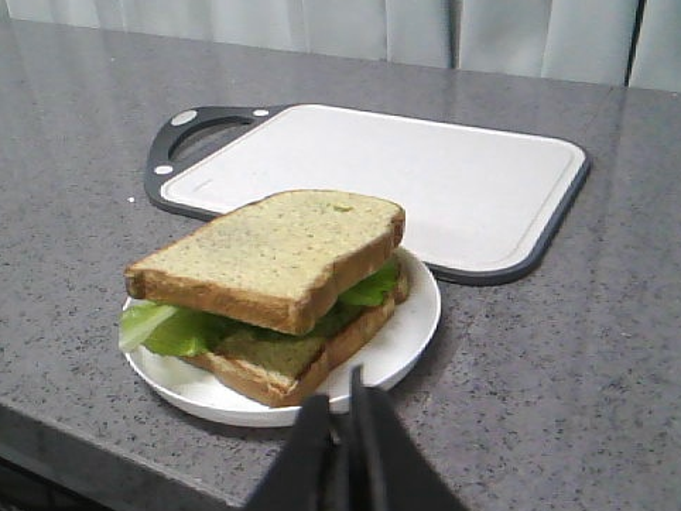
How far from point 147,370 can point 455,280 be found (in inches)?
7.71

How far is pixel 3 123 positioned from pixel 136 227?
0.306 meters

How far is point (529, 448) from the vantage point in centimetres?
32.8

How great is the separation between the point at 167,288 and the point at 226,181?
242mm

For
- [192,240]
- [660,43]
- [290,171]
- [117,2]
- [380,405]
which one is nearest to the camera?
[380,405]

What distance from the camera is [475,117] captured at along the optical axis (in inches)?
27.17

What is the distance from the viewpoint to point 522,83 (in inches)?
30.36

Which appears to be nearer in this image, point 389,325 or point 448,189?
point 389,325

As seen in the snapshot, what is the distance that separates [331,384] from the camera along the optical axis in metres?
0.361

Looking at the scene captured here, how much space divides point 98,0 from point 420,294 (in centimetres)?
84.6

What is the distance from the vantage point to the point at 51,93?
81.0cm

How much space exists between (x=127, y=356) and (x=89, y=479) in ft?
0.219

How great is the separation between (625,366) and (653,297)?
0.072 m

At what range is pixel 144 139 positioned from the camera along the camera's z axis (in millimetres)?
679

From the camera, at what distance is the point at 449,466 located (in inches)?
12.64

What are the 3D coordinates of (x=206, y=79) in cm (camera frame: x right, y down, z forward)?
(-16.0, -21.0, 83.2)

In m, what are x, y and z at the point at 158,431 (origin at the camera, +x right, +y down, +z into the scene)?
(-0.090, 0.087, 0.346)

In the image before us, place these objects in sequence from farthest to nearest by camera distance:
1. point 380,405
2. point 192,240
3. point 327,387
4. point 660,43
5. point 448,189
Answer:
point 660,43 > point 448,189 > point 192,240 > point 327,387 > point 380,405

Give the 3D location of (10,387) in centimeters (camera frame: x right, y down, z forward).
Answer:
(-17.9, 7.2, 38.0)

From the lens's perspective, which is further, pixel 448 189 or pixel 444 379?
pixel 448 189

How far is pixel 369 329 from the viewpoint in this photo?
15.25 inches

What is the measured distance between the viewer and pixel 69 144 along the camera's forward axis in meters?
0.672

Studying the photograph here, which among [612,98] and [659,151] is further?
[612,98]
